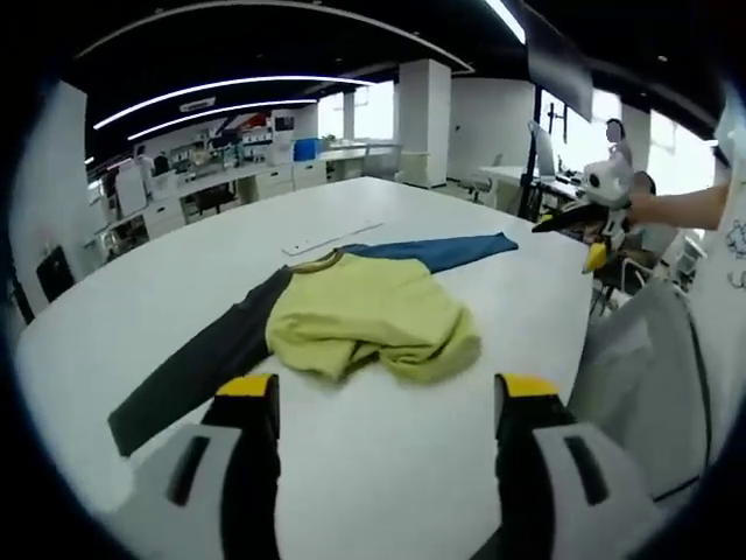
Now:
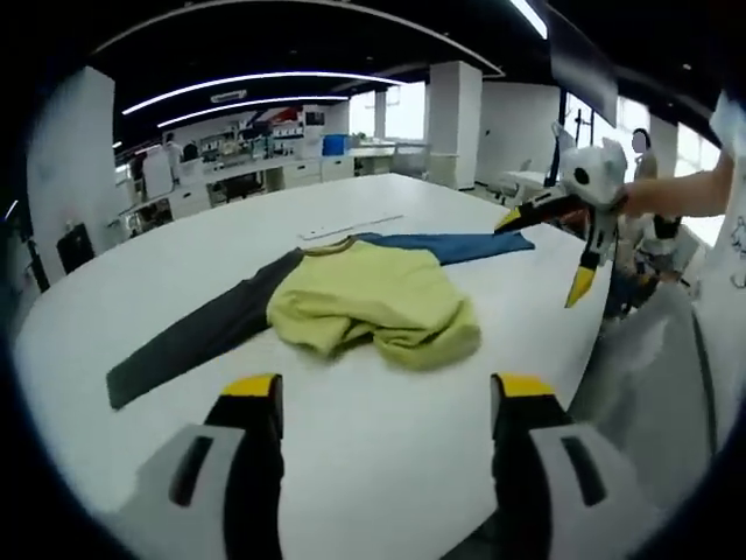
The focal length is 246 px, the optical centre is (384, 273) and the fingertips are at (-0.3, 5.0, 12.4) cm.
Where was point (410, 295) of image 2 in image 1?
[409, 310]
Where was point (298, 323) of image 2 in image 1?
[300, 347]
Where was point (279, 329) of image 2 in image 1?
[281, 355]
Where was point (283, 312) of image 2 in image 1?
[282, 336]
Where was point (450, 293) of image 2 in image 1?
[447, 303]
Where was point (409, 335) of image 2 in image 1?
[416, 352]
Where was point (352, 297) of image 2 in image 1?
[352, 316]
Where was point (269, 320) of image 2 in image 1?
[270, 346]
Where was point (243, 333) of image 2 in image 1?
[244, 364]
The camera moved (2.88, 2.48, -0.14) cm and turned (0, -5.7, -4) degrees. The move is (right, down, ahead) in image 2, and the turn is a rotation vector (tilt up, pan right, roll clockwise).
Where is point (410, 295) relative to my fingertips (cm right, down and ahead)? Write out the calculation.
Match in image 1: (409, 310)
Lens distortion: small
With the camera's turn undone = (409, 310) rotated by (0, 5.7, 4) degrees = (431, 313)
Parallax in x = 431 - 410 = 21 px
Pixels from centre = 431 - 384 = 47 px
Depth = (focal length * move right - pixels from centre * move ahead) / parallax = (246 * 2.88 - 47 * (-0.14)) / 21 = (708.48 - (-6.58)) / 21 = 715.06 / 21 = 34.1 cm
Right of the camera = (x - centre x) * depth / focal length = (410 - 384) * 34.1 / 246 = 3.6 cm
Down from the camera = (y - centre y) * depth / focal length = (295 - 273) * 34.1 / 246 = 3.0 cm
From the fingertips = (right, down, depth) - fingertips = (3.6, 3.0, 34.1) - (-0.3, 5.0, 12.4) = (3.9, -2.0, 21.7) cm
Would closing now pinch that exact spot? no
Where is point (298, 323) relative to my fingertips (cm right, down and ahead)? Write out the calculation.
Match in image 1: (300, 347)
Lens distortion: too large to triangulate
Depth: about 30.8 cm
Right of the camera: about -11.3 cm
Down from the camera: about 6.7 cm
From the fingertips = (right, down, depth) - fingertips = (-11.3, 6.7, 30.8) - (-0.3, 5.0, 12.4) = (-11.0, 1.7, 18.4) cm
Would closing now pinch that exact spot? no
